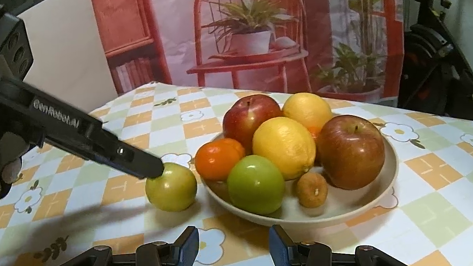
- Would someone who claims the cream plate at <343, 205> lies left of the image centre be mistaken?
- yes
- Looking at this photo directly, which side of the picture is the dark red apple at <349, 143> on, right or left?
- right
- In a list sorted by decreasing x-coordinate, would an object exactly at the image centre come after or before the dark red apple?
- after
